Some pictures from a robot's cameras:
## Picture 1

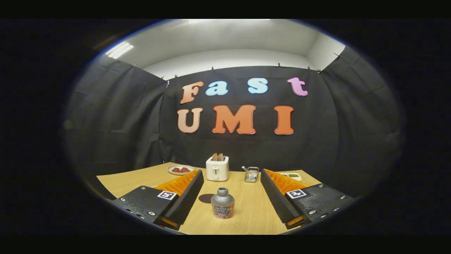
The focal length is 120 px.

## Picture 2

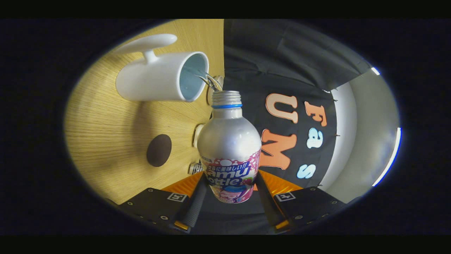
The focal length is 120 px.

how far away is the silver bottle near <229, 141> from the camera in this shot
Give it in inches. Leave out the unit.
3.7
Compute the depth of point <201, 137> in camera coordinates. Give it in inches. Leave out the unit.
4.1
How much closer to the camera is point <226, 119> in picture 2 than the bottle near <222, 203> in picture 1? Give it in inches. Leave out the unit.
7.1
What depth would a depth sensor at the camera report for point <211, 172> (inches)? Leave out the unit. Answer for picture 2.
4.3
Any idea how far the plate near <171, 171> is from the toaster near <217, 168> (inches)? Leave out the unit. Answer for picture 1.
14.8
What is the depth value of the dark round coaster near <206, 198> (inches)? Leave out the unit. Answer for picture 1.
17.6
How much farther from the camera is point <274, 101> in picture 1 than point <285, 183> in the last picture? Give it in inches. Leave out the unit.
32.0
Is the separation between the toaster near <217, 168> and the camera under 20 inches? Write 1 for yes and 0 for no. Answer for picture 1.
0
